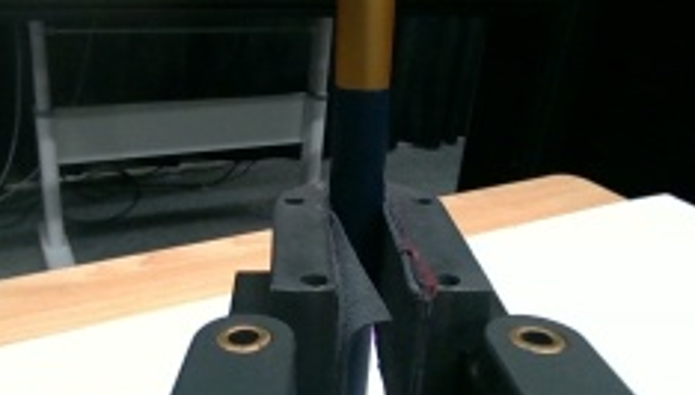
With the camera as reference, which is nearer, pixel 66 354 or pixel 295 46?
pixel 66 354

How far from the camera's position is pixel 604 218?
0.565 m

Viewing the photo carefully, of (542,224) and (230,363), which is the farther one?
(542,224)

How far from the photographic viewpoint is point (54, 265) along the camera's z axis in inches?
62.54

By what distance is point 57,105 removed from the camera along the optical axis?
1583mm

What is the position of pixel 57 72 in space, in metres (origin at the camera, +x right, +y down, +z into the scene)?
(-0.718, -0.309, 1.540)

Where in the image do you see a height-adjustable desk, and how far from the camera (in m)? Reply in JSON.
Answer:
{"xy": [179, 129], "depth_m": 1.772}

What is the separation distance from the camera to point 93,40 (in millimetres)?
1562

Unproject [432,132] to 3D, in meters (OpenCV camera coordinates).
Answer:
(0.344, -0.270, 2.733)

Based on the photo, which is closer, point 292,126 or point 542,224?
point 542,224

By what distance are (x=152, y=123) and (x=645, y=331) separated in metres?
1.519

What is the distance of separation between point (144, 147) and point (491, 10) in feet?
3.140

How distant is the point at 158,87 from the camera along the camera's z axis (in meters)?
1.729

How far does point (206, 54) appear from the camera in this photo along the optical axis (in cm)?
175.8

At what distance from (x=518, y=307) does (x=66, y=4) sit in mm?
836

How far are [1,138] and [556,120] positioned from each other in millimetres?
1425

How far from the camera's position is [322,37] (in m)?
1.806

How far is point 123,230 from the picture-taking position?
182.8 centimetres
